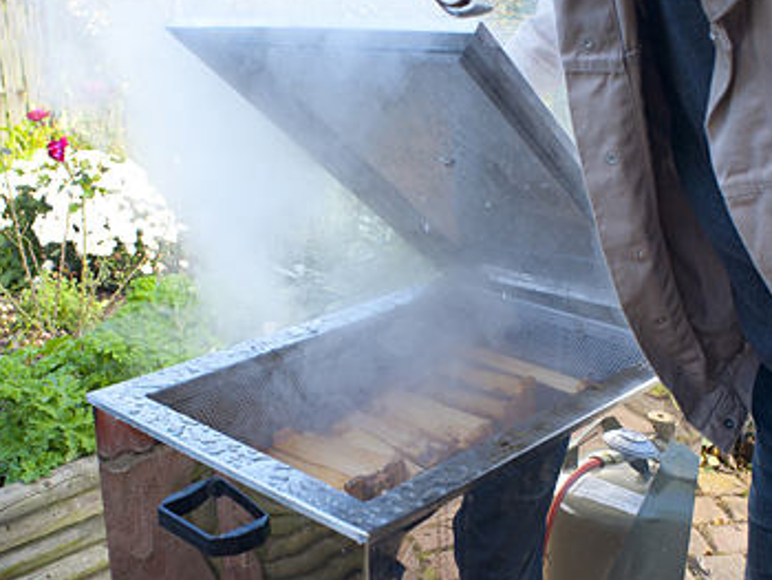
Which is closer: pixel (642, 448), the shrub at pixel (56, 391)? pixel (642, 448)
the depth at the smoker lid at pixel (431, 144)? No need to be exact. Write numbers in words. five feet
Give the depth of pixel (742, 177) relative to the camera. No need to be exact. Write numbers in words. three feet
